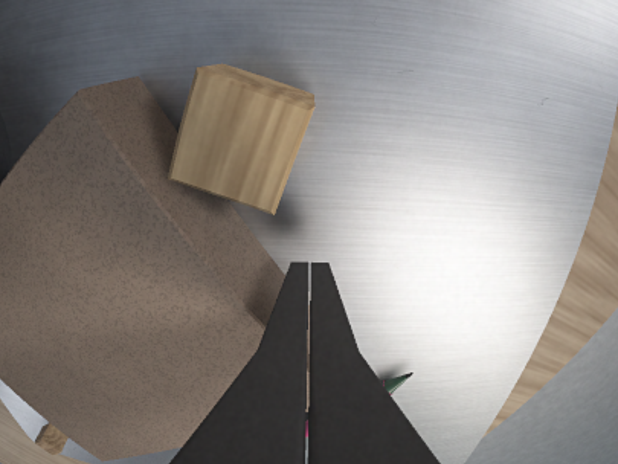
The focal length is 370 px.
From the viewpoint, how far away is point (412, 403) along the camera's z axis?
21.0cm

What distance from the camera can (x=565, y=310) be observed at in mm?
179

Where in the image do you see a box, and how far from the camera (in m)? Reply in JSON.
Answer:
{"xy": [110, 281], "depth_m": 0.116}

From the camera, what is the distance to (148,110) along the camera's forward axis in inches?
4.74

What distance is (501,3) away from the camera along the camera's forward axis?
0.110 meters

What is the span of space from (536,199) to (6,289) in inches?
9.25

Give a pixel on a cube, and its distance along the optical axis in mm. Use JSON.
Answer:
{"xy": [240, 136], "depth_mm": 101}

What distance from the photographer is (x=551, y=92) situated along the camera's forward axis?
0.409ft

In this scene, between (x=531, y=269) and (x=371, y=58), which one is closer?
(x=371, y=58)

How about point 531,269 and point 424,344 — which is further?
point 424,344

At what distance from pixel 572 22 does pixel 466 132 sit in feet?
0.234

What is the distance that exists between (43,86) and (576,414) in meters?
2.691

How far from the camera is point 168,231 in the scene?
10.6 centimetres

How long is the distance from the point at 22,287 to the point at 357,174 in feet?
0.475

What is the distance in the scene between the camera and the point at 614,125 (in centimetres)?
13.0

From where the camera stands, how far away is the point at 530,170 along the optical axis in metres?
0.141

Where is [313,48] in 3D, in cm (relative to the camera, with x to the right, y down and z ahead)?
(0.2, -6.5, 12.1)

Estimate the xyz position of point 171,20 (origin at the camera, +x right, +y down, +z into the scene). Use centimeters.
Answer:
(-5.1, -7.7, 11.5)

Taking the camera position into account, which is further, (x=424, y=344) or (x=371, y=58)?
(x=424, y=344)
